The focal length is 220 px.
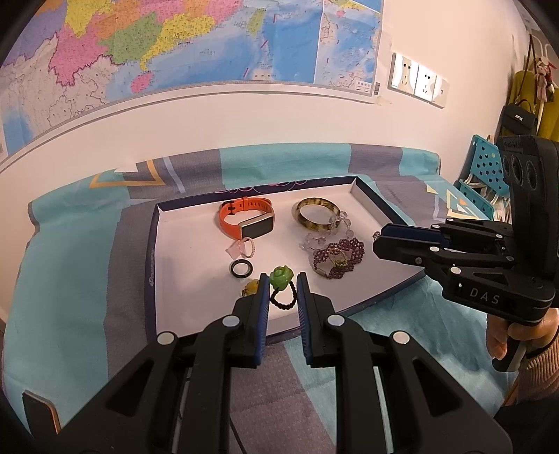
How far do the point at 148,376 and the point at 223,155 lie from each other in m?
0.324

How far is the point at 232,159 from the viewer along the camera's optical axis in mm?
331

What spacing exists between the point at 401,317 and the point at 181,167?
361 mm

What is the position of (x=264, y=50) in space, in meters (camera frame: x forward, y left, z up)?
(0.245, 0.026, 0.265)

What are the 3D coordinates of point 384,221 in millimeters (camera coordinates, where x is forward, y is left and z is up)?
(280, -146, 5)

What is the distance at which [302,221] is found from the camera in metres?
0.267

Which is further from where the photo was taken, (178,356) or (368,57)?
(368,57)

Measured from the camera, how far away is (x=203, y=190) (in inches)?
13.17

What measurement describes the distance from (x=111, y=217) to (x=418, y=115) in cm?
68.2

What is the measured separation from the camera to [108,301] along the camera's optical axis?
15.9cm

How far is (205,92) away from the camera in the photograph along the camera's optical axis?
0.263 meters

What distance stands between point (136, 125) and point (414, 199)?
1.636ft

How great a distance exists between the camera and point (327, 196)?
32.2cm

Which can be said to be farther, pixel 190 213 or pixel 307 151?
pixel 307 151

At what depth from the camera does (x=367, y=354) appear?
5.8 cm

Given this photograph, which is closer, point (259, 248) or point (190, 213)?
point (259, 248)

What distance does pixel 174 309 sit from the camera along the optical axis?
0.555 feet
